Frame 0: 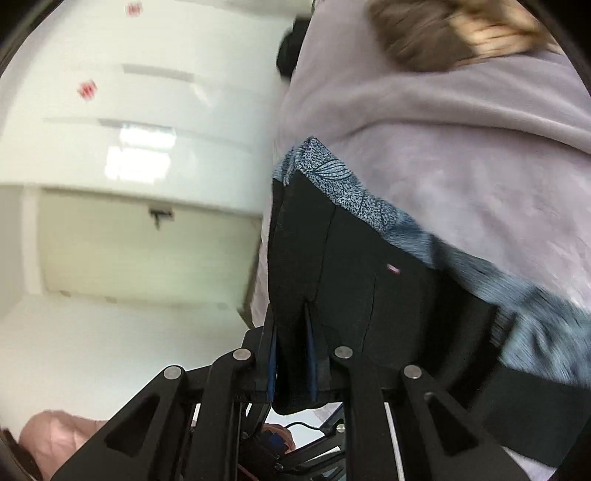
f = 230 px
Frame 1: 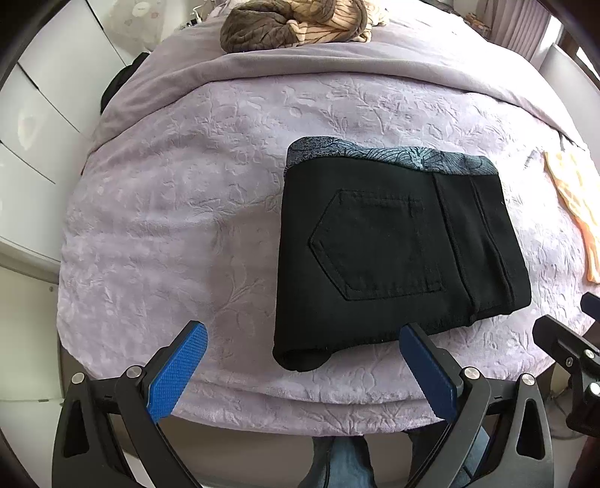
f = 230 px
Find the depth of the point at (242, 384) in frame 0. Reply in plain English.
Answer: The depth is 6.8 cm.
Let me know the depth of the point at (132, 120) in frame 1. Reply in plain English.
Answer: About 37.0 cm from the camera.
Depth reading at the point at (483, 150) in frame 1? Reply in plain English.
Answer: Around 29.5 cm.
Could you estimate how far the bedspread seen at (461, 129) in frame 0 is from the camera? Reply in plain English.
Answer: Roughly 21.0 cm.
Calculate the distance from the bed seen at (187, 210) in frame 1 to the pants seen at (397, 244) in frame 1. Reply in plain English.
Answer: It comes to 27.6 cm.
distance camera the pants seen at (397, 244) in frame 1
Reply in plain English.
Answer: It's 19.9 cm away.
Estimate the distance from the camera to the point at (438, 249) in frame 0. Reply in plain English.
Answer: Around 23.0 cm.
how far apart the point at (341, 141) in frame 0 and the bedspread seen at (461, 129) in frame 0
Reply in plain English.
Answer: Somewhere around 23.5 cm.
